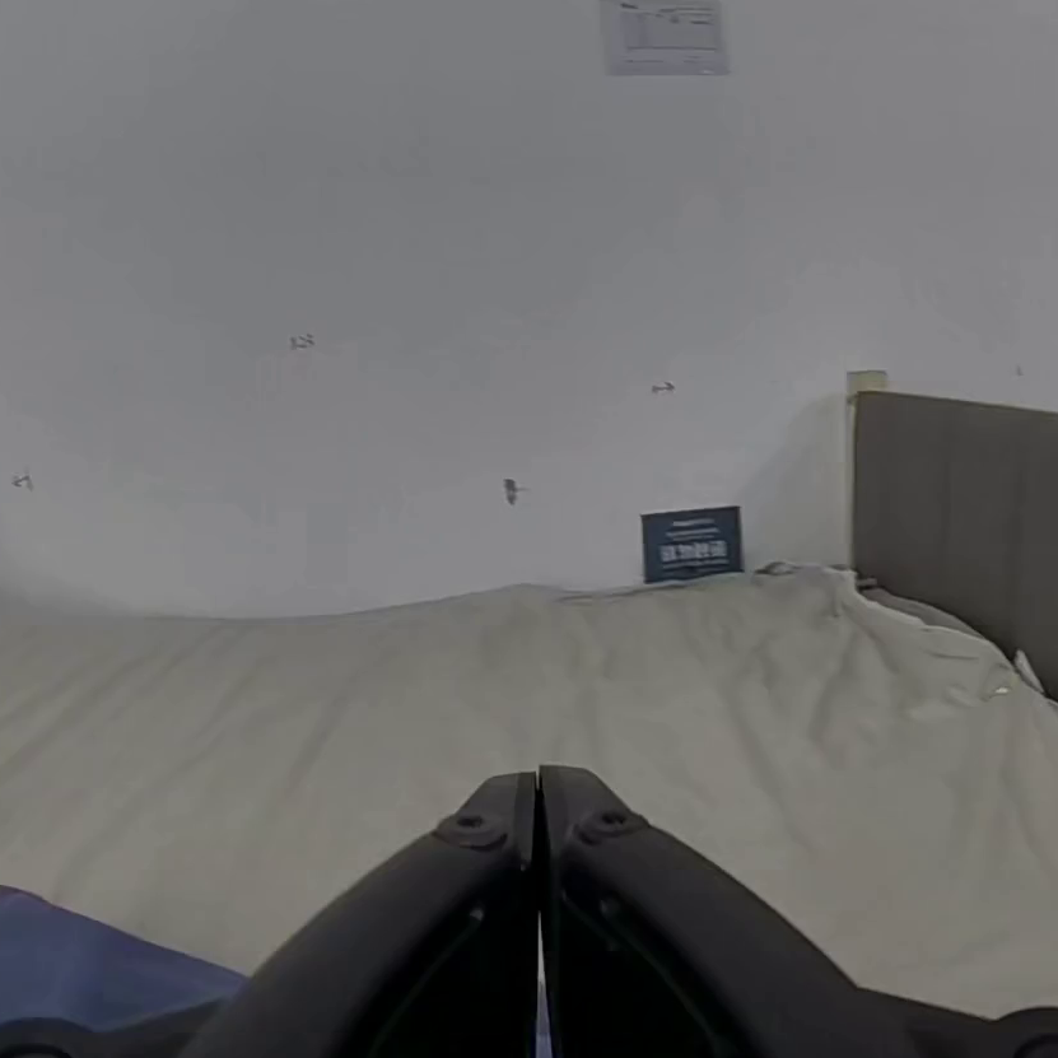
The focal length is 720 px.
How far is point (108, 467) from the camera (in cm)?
119.4
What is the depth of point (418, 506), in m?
1.226
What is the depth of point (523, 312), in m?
1.191
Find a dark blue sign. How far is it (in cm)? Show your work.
Pixel: (683, 540)
Edges: (643, 549), (740, 540)
Apparent size = √((740 - 643)² + (549 - 540)²) = 97 px
Actual size ≈ 17.4 cm
Distance = focal length · actual size / apparent size = 720 · 17.4 / 97 = 129.2 cm
